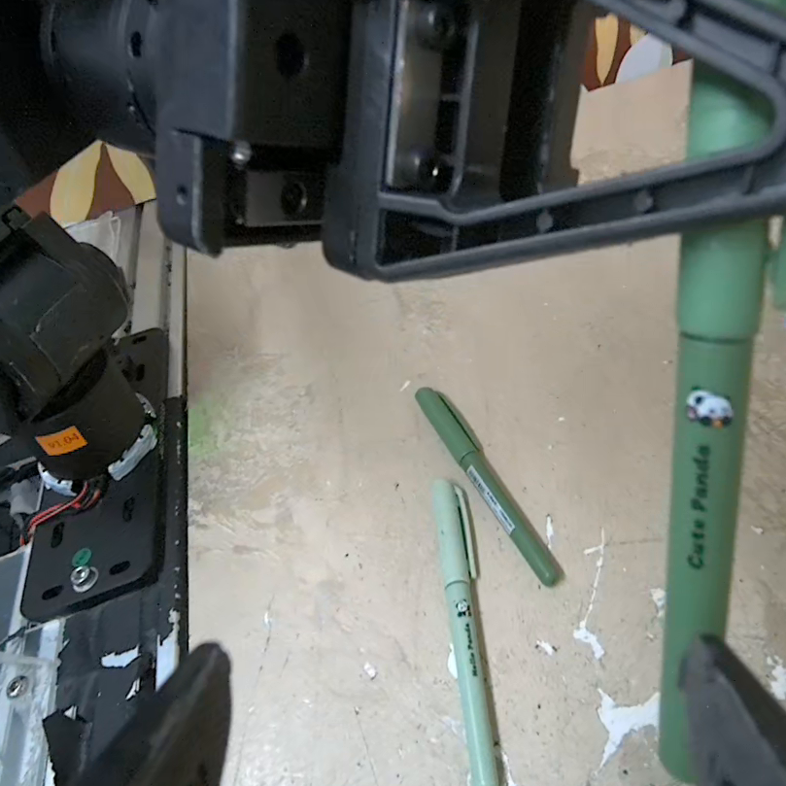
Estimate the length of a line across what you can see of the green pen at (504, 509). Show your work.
Physical size ≈ 13.2 cm
Opposite edges: (425, 387), (553, 585)
Size in the image = sqrt((553 - 425)^2 + (585 - 387)^2) = 236 px
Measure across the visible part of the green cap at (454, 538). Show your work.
Physical size ≈ 4.9 cm
Opposite edges: (447, 481), (460, 581)
Size in the image = sqrt((460 - 447)^2 + (581 - 481)^2) = 101 px
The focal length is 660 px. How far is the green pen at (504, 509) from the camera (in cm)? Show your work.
Depth = focal length * physical size / size in the image = 660 * 13.2 / 236 = 36.9 cm
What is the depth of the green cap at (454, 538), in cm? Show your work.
Depth = focal length * physical size / size in the image = 660 * 4.9 / 101 = 32.0 cm
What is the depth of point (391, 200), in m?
0.111
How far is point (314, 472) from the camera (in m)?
0.390
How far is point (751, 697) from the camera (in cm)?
7.7
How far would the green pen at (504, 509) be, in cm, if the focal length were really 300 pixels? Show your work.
Depth = focal length * physical size / size in the image = 300 * 13.2 / 236 = 16.8 cm
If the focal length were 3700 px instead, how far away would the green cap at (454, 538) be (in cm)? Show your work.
Depth = focal length * physical size / size in the image = 3700 * 4.9 / 101 = 179.5 cm
